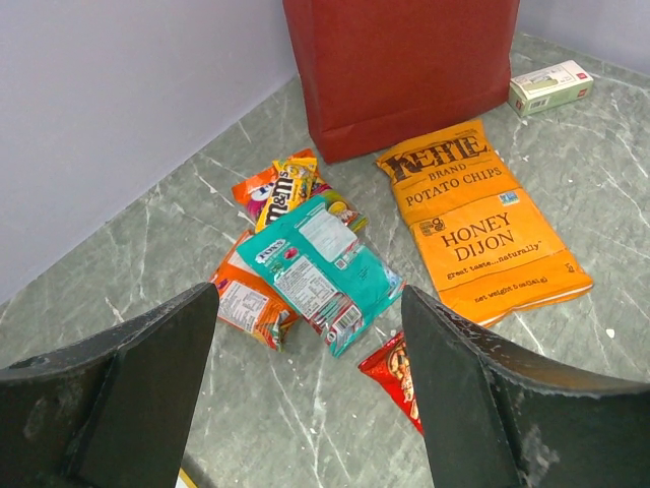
I'd like the distance from the camera to the surface at (581, 73). Use mm.
601 mm
Which is nearer to us in this shot, the surface at (231, 143) or the surface at (573, 284)?
The surface at (573, 284)
Is the surface at (545, 199) more remote from the camera than the surface at (394, 438)? Answer yes or no.
Yes
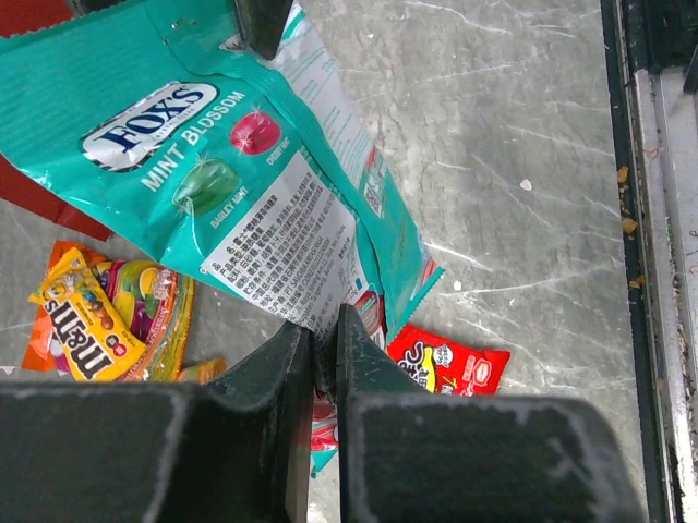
I'd like the distance from the camera to the surface at (566, 180). Use mm.
364 mm
Which is nearer to us in this shot, the surface at (448, 211) or the surface at (283, 172)?
The surface at (283, 172)
Is the surface at (341, 281) more remote from the camera than the surface at (620, 217)? Answer yes or no.
No
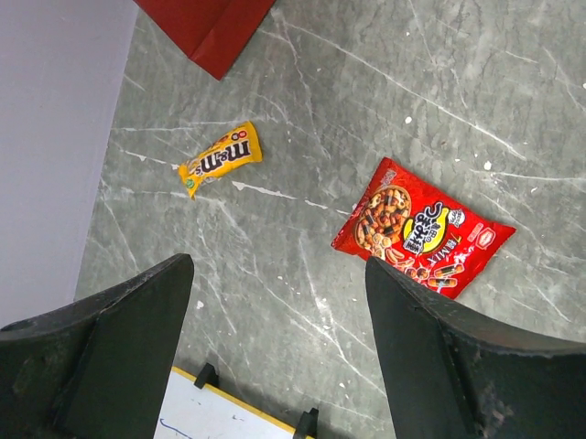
I'd like the distance from the camera to the surface at (292, 317). Use mm.
442 mm
Which is nearer to us in this shot, the surface at (70, 235) or the surface at (499, 284)?
The surface at (499, 284)
Is the surface at (394, 112) more remote from the camera than the surface at (448, 355)? Answer yes or no.
Yes
